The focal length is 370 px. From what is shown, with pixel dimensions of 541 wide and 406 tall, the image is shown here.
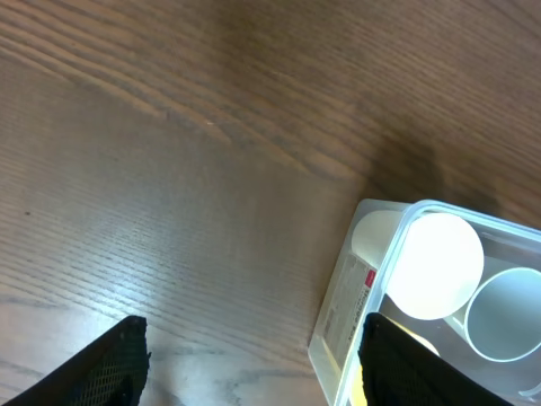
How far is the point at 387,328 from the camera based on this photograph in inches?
3.27

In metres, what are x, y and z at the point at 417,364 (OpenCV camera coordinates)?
(0.026, 0.029, 0.068)

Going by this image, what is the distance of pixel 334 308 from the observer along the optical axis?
0.337m

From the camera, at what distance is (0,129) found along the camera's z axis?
27.3cm

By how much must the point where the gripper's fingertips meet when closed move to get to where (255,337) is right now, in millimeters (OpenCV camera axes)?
(-8, 93, 248)

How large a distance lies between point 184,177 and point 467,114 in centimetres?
27.1

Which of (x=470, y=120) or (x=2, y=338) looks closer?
(x=2, y=338)

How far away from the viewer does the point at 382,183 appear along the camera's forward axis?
1.143 ft

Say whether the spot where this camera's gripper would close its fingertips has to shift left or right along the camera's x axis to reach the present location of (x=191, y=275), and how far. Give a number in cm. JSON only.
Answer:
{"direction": "left", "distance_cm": 6.4}

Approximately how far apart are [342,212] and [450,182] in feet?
0.368

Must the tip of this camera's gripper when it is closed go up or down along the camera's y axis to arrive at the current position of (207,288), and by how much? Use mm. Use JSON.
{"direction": "down", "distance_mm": 43}

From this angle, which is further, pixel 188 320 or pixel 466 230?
pixel 188 320

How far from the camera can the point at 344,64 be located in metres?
0.325

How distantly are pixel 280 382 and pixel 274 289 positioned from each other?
0.096 metres

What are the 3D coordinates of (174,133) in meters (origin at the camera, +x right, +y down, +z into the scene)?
(-0.081, -0.058, 0.302)

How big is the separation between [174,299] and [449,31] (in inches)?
13.65

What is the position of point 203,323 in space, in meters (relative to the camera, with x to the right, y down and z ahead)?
(-0.062, 0.110, 0.331)

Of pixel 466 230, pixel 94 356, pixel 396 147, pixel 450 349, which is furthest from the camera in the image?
pixel 450 349

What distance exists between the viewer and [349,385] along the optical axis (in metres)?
0.265

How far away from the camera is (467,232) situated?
0.273 meters

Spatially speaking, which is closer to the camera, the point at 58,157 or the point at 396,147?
the point at 58,157

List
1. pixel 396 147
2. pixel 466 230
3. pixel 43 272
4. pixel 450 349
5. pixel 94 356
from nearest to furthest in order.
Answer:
pixel 94 356 < pixel 466 230 < pixel 43 272 < pixel 396 147 < pixel 450 349

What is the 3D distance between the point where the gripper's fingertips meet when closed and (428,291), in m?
0.220

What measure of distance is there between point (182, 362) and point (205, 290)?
0.072 m

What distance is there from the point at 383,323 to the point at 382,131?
281mm

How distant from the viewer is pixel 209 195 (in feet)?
1.036

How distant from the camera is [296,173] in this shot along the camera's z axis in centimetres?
33.0
